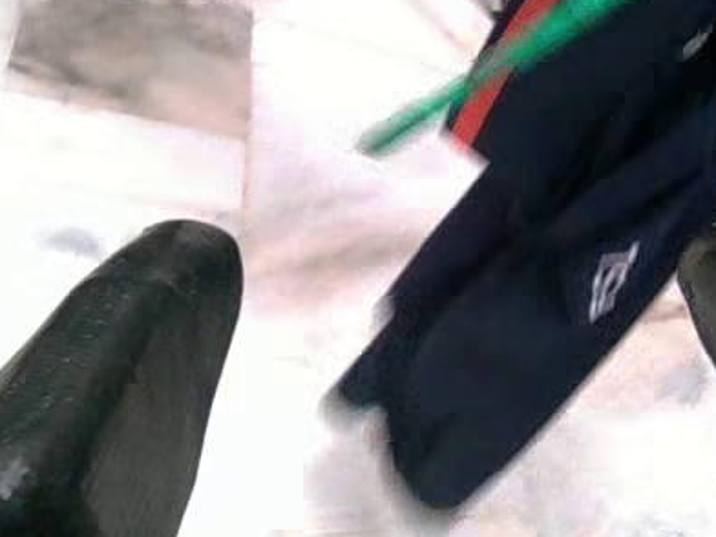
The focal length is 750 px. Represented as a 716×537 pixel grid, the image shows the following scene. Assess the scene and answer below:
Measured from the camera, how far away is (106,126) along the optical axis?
0.929m

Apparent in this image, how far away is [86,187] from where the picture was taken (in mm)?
890

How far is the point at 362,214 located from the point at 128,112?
0.319m

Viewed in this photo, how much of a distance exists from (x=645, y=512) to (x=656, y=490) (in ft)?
0.101

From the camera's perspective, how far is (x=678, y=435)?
871mm

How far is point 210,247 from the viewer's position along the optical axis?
0.093 m

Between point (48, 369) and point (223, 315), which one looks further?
point (223, 315)

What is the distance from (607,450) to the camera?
0.846m

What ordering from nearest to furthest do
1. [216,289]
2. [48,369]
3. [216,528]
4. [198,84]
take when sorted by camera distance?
1. [48,369]
2. [216,289]
3. [216,528]
4. [198,84]

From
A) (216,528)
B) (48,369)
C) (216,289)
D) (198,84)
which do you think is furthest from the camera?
(198,84)

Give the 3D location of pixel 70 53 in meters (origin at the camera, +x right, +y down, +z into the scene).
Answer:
(-0.367, -0.276, 0.965)

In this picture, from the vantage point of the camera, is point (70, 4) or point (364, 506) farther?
point (70, 4)

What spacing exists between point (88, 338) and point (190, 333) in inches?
0.54

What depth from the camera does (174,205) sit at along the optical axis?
897 millimetres

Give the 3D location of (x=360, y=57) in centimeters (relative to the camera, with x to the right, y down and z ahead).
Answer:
(0.5, -30.2, 104.4)

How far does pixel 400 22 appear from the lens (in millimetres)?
1089

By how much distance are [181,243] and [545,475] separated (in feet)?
2.631

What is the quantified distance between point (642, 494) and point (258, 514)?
1.386ft

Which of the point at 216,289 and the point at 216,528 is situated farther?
the point at 216,528

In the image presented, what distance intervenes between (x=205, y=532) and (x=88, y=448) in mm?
732

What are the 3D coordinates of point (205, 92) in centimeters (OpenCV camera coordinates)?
(-19.7, -23.1, 97.3)

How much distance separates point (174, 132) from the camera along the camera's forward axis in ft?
3.083

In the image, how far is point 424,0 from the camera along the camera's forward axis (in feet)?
3.671
